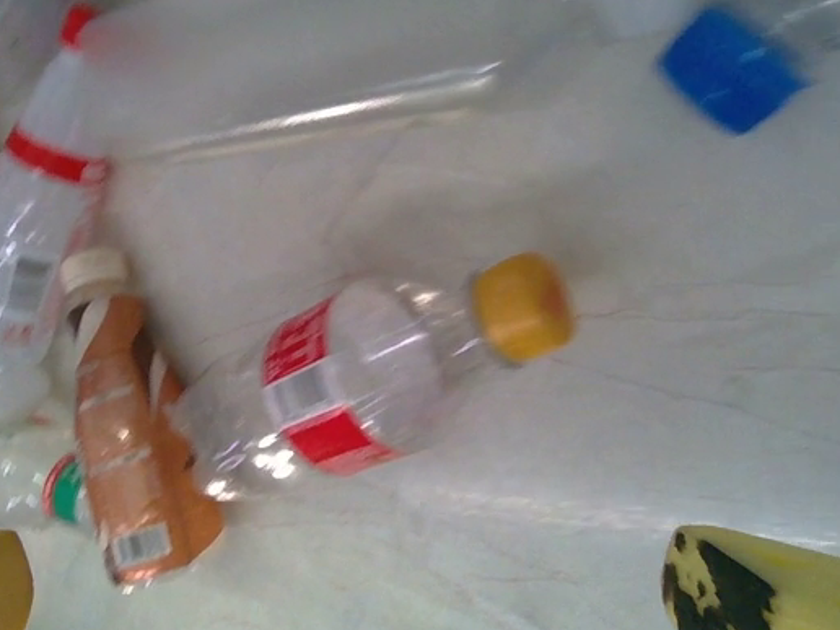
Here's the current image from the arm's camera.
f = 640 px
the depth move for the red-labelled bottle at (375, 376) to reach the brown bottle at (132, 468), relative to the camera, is farther
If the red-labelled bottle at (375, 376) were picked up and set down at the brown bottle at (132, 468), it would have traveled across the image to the left.
